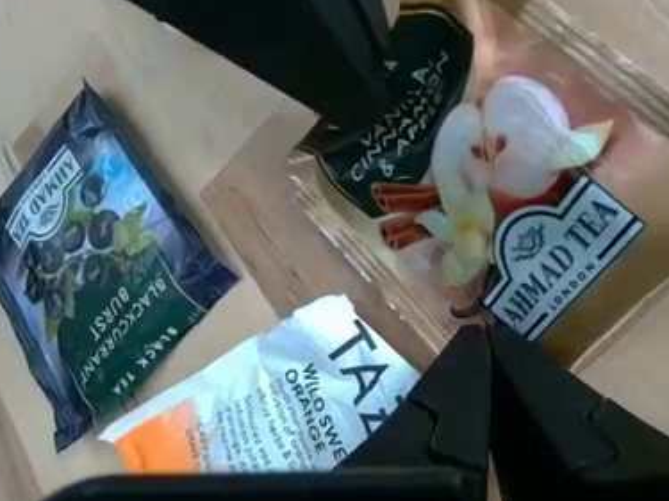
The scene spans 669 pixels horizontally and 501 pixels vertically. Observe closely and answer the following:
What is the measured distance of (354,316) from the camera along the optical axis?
11.8cm

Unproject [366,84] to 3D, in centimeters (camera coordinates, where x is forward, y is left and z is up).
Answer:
(10.3, -0.6, 2.9)

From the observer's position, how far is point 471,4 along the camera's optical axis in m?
0.12

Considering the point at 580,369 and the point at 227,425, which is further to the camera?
the point at 227,425

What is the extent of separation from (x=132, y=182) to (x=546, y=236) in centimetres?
10.5

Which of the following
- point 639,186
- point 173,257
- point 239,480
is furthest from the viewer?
point 173,257

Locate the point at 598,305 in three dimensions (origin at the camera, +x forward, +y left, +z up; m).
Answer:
(0.098, -0.047, -0.010)

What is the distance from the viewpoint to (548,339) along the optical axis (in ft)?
0.34

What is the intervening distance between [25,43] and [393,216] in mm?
137

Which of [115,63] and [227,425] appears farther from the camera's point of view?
[115,63]

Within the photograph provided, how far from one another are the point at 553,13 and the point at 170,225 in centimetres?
10.1

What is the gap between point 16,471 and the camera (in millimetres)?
175

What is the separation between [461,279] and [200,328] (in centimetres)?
6.6

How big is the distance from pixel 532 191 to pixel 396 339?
0.132ft

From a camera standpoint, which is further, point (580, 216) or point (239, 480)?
point (580, 216)

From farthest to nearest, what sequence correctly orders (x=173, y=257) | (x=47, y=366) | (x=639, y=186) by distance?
(x=47, y=366) > (x=173, y=257) > (x=639, y=186)

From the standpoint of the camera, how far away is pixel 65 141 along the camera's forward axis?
0.565 feet

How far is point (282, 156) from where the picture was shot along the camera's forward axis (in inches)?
5.44

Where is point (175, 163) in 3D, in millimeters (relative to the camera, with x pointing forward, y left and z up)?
(155, 39, 22)

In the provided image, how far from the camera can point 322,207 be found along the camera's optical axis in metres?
0.13

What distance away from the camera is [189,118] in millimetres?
154

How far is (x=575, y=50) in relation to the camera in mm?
105

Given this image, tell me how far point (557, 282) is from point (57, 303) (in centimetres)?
13.0
